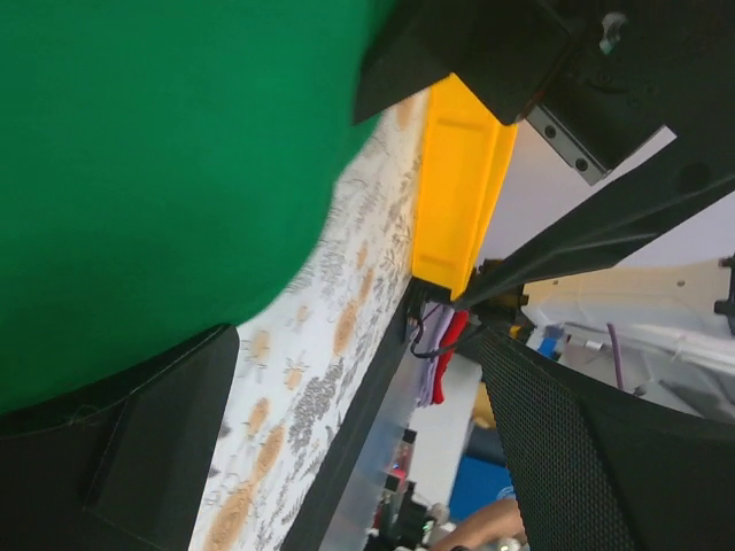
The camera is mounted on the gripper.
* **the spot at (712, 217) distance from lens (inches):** 25.4
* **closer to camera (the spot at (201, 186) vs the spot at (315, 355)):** spot at (201, 186)
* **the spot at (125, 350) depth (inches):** 4.0
